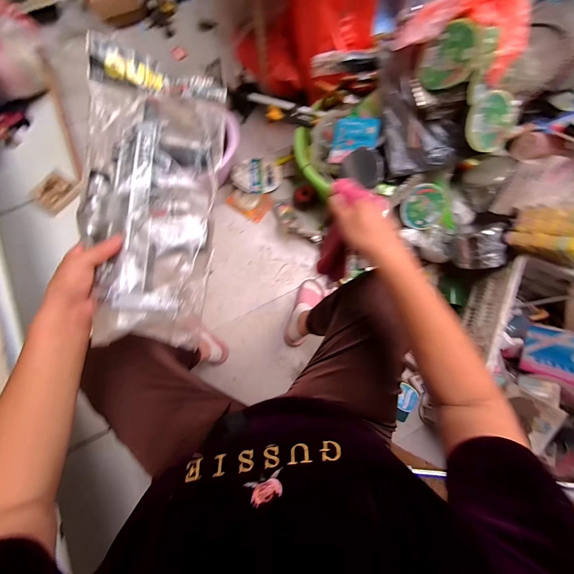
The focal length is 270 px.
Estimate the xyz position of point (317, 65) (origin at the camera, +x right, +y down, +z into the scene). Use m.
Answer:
(0.094, -0.687, 0.825)

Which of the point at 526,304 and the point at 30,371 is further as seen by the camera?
the point at 526,304

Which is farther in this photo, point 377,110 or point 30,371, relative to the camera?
point 377,110

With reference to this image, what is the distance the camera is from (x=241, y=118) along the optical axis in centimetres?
124.1

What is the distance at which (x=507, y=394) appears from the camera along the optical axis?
660mm

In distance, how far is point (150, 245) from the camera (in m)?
0.361

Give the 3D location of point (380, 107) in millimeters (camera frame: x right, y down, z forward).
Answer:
(285, -551, 814)

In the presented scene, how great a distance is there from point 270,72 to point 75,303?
107.9 centimetres

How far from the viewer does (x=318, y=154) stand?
0.943 m

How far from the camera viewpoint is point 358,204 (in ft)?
1.277

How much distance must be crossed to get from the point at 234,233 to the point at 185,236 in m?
0.711

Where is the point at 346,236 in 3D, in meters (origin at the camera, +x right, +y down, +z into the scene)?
(0.088, -0.075, 0.393)

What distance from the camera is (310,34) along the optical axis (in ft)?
2.803

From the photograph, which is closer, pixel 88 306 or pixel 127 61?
pixel 88 306

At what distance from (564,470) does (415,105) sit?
974mm

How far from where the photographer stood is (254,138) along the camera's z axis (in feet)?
4.042

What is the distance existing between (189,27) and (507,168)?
170.2 cm

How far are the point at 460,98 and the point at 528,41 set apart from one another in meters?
0.180

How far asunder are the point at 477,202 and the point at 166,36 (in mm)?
1792

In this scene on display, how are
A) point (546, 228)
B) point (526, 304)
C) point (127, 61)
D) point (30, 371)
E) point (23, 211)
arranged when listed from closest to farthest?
point (30, 371), point (127, 61), point (546, 228), point (526, 304), point (23, 211)

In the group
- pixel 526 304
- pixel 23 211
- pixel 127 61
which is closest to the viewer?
pixel 127 61

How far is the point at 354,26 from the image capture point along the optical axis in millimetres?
910

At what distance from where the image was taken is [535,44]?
0.650 metres
